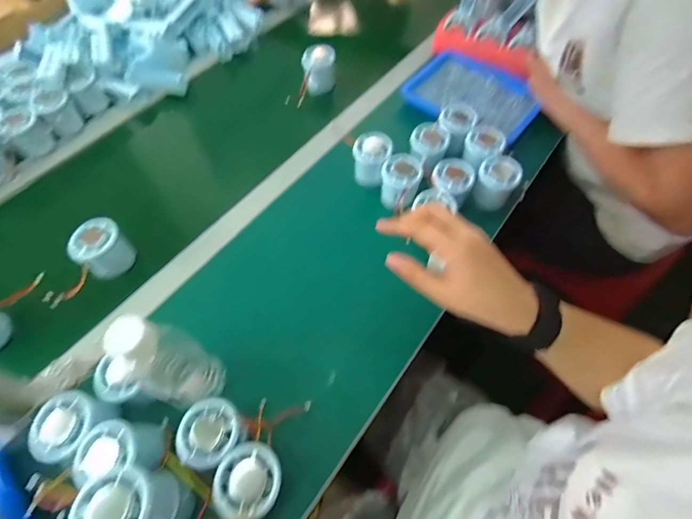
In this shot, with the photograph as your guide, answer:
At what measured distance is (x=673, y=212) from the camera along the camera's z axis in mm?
527

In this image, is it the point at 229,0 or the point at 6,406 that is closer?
the point at 6,406

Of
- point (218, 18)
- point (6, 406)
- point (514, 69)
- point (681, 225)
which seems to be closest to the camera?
point (6, 406)

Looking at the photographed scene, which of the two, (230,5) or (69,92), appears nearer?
(69,92)

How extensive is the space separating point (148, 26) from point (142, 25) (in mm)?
20

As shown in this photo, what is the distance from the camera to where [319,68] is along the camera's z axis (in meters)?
0.688

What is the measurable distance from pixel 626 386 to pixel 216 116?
3.107 ft

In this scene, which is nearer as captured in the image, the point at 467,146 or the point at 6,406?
the point at 6,406

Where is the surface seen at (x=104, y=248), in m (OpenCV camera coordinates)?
(-0.301, -0.014, 0.469)

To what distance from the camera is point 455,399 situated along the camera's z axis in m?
0.577

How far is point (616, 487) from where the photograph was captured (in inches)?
9.96

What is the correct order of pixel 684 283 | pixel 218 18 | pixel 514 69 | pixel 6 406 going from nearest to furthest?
1. pixel 6 406
2. pixel 514 69
3. pixel 218 18
4. pixel 684 283

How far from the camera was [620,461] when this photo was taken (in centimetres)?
26.7

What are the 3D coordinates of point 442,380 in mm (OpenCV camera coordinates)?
(154, 194, 602)

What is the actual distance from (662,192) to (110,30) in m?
1.010

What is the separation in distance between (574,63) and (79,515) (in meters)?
0.752

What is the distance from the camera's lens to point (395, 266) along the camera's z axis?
35.6 cm

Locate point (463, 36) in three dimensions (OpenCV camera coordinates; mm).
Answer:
(230, -439, 743)

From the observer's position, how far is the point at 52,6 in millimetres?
793

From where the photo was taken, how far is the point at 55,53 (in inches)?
25.61

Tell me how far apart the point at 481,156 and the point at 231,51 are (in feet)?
1.836

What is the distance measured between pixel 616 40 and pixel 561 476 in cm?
48.4

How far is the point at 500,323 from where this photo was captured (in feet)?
1.100
